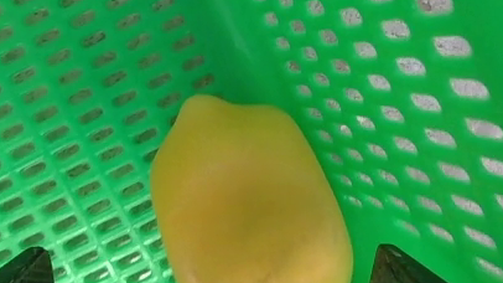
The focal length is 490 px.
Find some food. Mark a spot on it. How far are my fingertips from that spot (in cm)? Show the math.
Where the fingertips would meet: at (212, 273), depth ≈ 9.5 cm
Food: at (250, 220), depth ≈ 11.8 cm
Forward = object depth - fingertip depth = 11.8 - 9.5 = 2.3 cm
Right of the fingertips ≈ 1.0 cm
Down from the fingertips ≈ -0.5 cm
Distance = √(forward² + right² + down²) = √(2.3² + 1.0² + (-0.5)²) = 2.6 cm
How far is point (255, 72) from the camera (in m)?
0.15
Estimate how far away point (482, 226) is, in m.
0.10
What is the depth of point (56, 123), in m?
0.15
